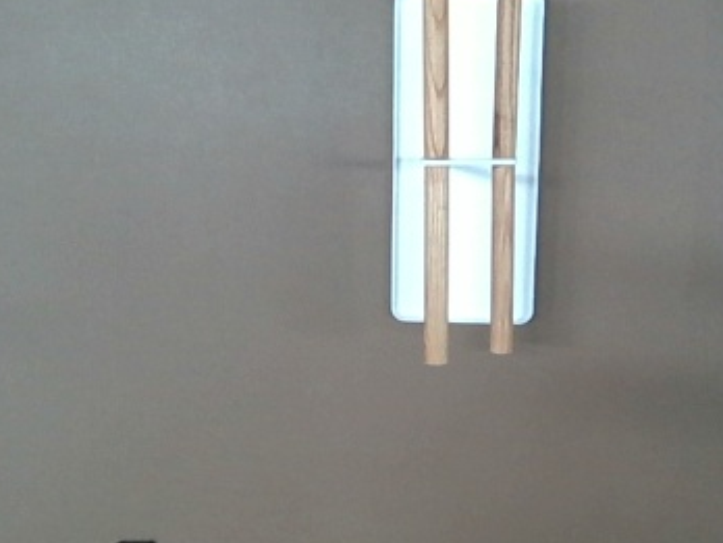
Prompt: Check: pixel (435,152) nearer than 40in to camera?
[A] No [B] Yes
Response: [B]

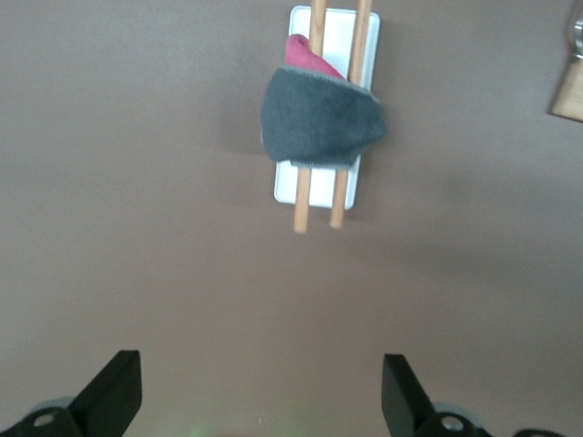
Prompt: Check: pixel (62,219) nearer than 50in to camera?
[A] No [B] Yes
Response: [B]

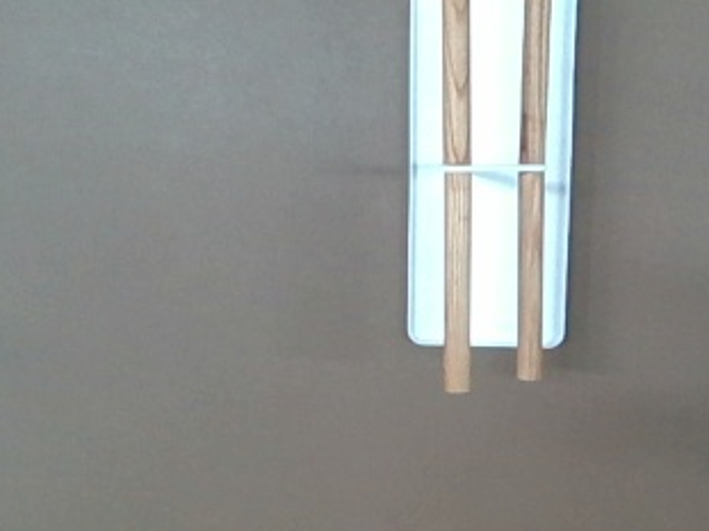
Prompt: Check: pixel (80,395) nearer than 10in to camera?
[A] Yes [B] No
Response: [B]

